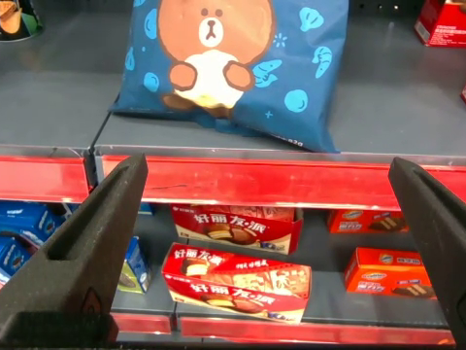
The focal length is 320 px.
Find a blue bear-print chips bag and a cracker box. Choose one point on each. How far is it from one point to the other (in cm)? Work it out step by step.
Blue bear-print chips bag: at (233, 62), depth ~ 20.9 cm
Cracker box: at (254, 287), depth ~ 47.9 cm
Offset in the image plane ~ 24.4 cm
Depth offset = 47.9 - 20.9 = 27.0 cm
Distance = sqrt(offset in the image plane**2 + depth offset**2) = sqrt(24.4**2 + 27.0**2) = 36.4 cm
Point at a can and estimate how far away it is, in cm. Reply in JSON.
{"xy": [9, 18], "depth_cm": 36.5}
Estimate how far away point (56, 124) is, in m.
0.277
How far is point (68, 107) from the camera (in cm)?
29.5
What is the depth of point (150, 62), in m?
0.224
